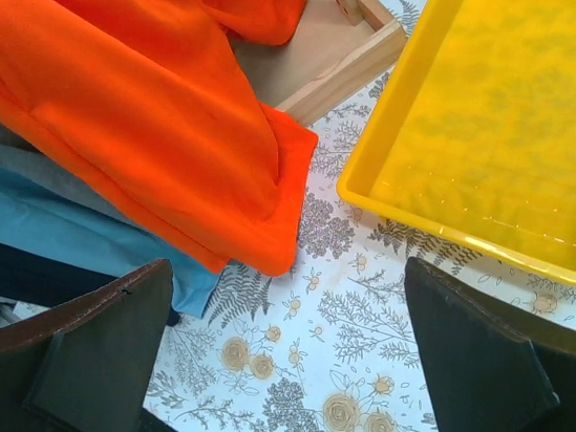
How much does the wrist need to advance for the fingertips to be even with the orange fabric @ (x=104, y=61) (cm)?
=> ~20.3 centimeters
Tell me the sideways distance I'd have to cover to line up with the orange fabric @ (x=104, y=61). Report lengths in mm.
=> Left by 140 millimeters
